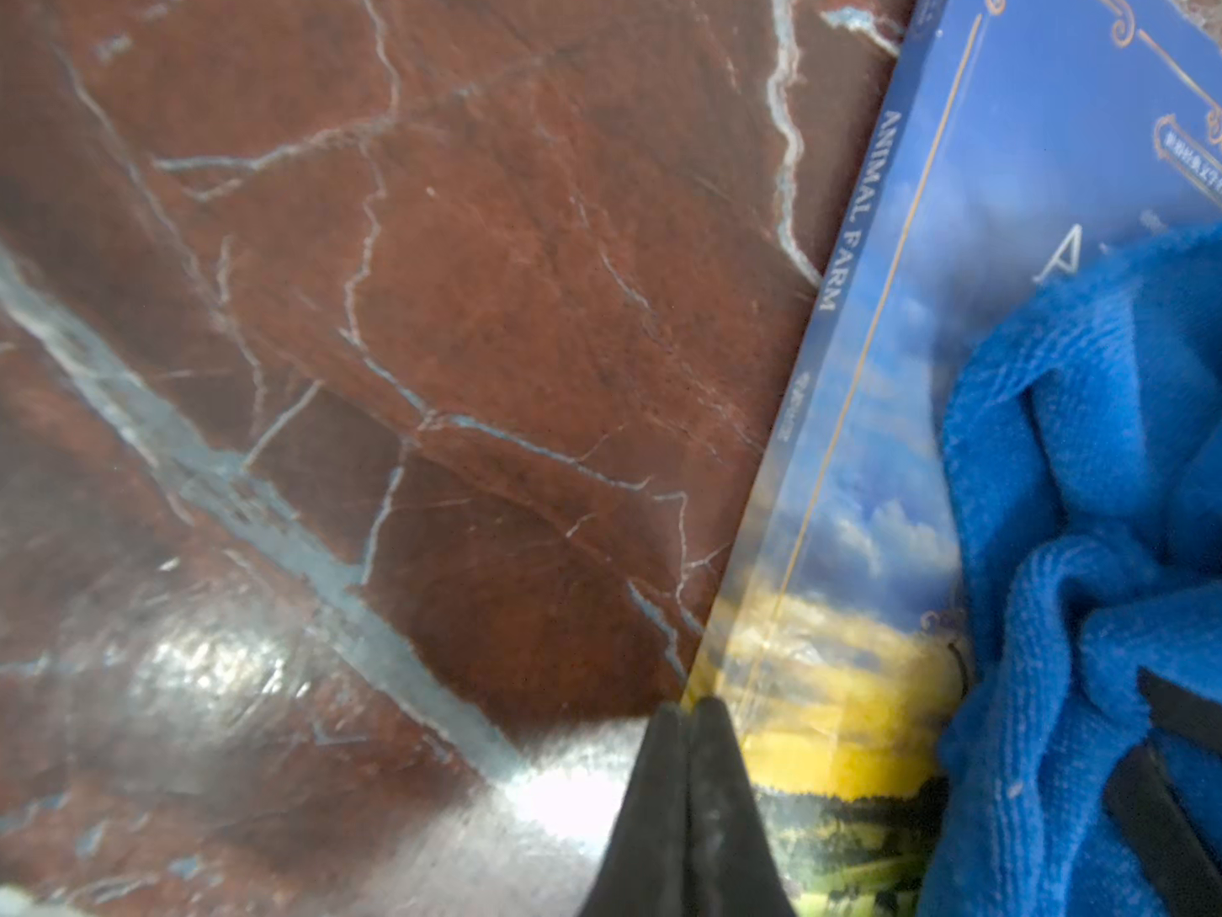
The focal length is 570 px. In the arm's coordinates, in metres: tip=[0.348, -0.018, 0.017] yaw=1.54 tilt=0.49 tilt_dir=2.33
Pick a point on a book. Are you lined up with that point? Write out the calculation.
Book: pixel (1071, 129)
Going straight down, the gripper lands at: (672, 694)
Error right in the picture ≈ 0.078 m
Error up in the picture ≈ 0.097 m
Picture right, in the arm's axes = (cos(yaw), sin(yaw)) = (cos(1.54), sin(1.54)) = (0.031, 1.000)
Picture up, in the arm's axes = (-sin(yaw), cos(yaw)) = (-1.000, 0.031)
Move = error right × picture right + error up × picture up = 0.078 × (0.031, 1.000) + 0.097 × (-1.000, 0.031) = (-0.095, 0.081) m
Goal = tip + move = (0.348, -0.018) + (-0.095, 0.081) = (0.253, 0.063) m
Length of the move = √((-0.095)² + 0.081²) = 0.125 m
Lined up (within 0.02 m)? 0.125 ≥ 0.02, so no
